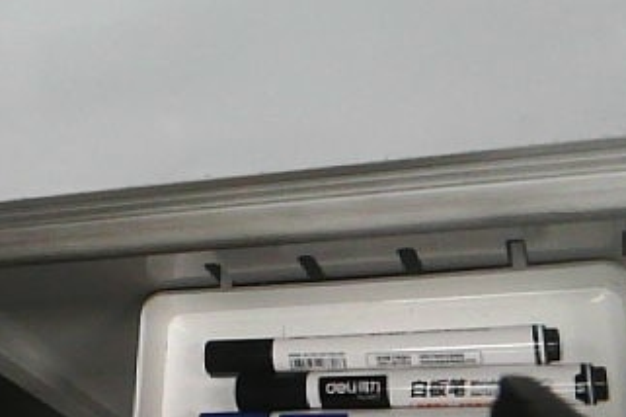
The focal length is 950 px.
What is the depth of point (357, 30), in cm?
23.5
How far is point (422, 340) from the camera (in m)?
0.384
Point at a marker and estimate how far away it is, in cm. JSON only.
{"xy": [531, 343], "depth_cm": 37.2}
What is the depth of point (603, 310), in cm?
36.7
